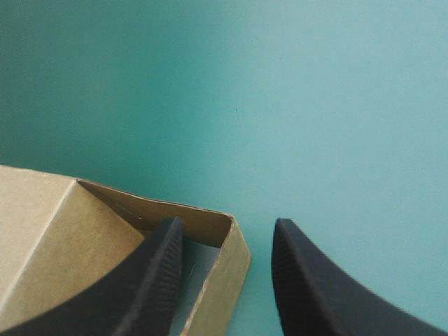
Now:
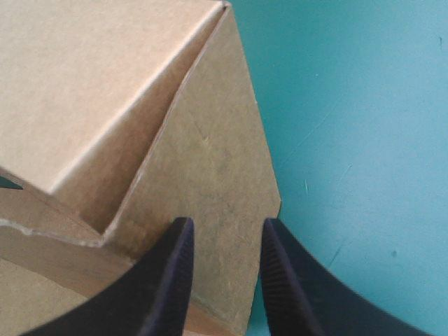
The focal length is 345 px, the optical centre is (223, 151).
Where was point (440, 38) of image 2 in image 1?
[236, 109]
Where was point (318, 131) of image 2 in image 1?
[171, 183]
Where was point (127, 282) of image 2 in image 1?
on the gripper
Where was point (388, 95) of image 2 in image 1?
[211, 151]
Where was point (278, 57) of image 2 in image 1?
[134, 130]
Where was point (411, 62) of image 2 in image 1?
[222, 127]
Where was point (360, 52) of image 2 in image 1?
[190, 123]
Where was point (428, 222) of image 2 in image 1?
[244, 232]
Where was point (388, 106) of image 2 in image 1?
[212, 159]
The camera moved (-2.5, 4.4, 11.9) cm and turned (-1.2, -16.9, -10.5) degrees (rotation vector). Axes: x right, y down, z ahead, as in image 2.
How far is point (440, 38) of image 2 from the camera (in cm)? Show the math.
Same point in image 1: (236, 109)
Lens distortion: small
Without the rotation = (236, 109) rotated by (1.2, 16.9, 10.5) degrees = (351, 112)
Parallax in x = 351 - 440 = -89 px
Pixels from centre = 351 - 223 = 128 px
Depth = (focal length * move right - pixels from centre * move ahead) / parallax = (345 * (-2.5) - 128 * 11.9) / (-89) = (-862.5 - 1523.2) / (-89) = -2385.7 / (-89) = 26.8 cm
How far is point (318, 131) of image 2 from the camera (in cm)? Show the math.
Same point in image 1: (171, 183)
Lens distortion: small
Without the rotation = (171, 183) rotated by (1.2, 16.9, 10.5) degrees = (269, 175)
Parallax in x = 269 - 318 = -49 px
Pixels from centre = 269 - 223 = 46 px
Depth = (focal length * move right - pixels from centre * move ahead) / parallax = (345 * (-2.5) - 46 * 11.9) / (-49) = (-862.5 - 547.4) / (-49) = -1409.9 / (-49) = 28.8 cm
